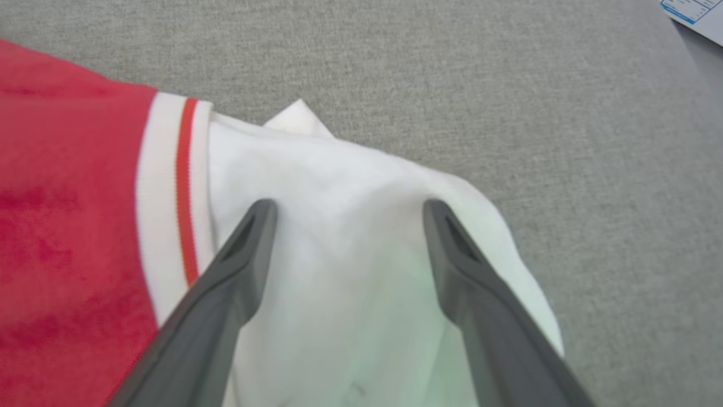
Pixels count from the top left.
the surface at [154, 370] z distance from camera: 2.5 inches
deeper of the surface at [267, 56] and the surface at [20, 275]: the surface at [267, 56]
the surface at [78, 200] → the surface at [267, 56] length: 3.2 inches
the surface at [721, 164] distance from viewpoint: 6.2 inches
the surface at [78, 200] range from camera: 4.4 inches
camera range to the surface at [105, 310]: 4.3 inches
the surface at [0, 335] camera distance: 4.1 inches
